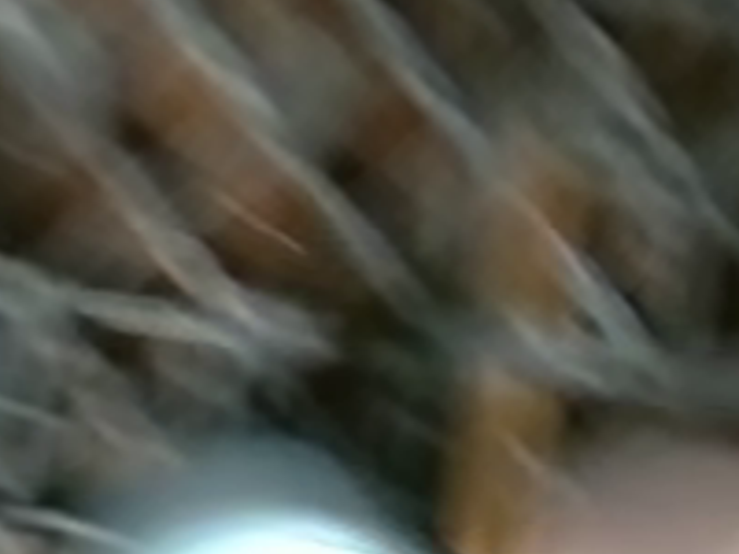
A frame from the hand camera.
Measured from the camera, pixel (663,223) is 0.332m away.
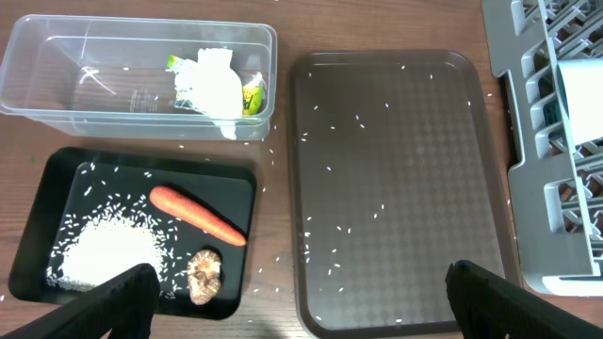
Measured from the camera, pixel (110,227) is 0.407m away.
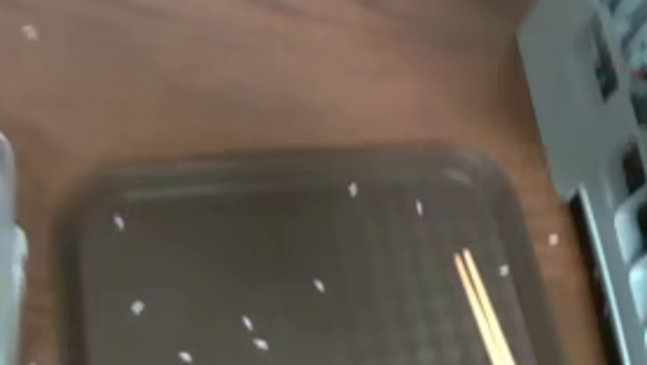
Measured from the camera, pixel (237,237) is 0.487m away.
